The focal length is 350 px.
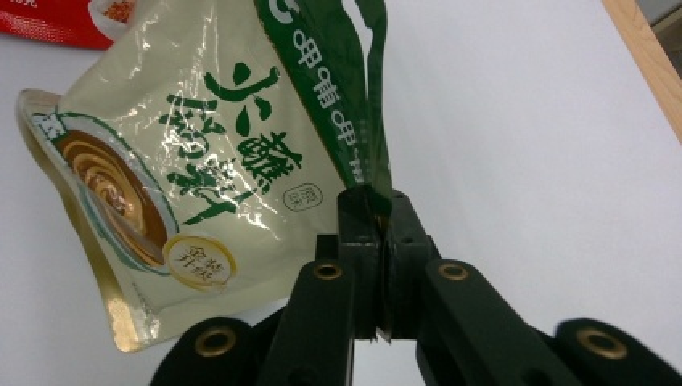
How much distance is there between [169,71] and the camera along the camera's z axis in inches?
4.81

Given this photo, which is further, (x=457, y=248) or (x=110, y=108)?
(x=457, y=248)

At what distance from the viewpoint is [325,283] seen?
66mm

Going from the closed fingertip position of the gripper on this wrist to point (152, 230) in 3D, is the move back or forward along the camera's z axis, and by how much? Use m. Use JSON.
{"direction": "forward", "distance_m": 0.020}

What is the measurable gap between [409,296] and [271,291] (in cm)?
7.8

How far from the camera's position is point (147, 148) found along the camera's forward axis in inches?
4.88

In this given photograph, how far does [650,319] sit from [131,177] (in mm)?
311

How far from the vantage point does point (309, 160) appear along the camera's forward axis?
0.365ft

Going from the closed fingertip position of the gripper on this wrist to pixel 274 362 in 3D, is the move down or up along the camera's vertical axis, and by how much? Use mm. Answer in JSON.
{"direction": "down", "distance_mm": 17}

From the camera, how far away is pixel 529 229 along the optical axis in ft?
0.739

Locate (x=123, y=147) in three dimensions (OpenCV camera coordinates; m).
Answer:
(-0.077, -0.016, 0.123)

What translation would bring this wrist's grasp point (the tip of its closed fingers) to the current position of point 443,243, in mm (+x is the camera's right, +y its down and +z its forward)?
(52, 24, 95)

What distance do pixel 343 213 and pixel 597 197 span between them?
242 millimetres

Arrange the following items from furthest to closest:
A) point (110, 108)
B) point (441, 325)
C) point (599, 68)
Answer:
point (599, 68)
point (110, 108)
point (441, 325)

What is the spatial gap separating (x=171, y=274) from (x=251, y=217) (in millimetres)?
43

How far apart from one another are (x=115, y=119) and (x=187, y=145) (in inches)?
1.05

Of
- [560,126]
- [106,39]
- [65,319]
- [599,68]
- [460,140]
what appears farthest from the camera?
[599,68]

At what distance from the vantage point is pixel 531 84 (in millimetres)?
264

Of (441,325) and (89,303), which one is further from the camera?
(89,303)

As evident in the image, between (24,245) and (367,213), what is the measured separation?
0.163 m

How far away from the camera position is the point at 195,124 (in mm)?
125

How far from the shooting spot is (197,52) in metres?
0.121

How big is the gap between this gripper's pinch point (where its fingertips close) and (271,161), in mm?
39

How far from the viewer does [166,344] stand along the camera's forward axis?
0.158m

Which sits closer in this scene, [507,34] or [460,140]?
[460,140]

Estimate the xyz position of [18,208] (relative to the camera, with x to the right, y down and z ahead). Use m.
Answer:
(-0.148, 0.007, 0.159)

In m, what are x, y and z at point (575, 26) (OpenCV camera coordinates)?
(0.201, -0.142, 0.297)
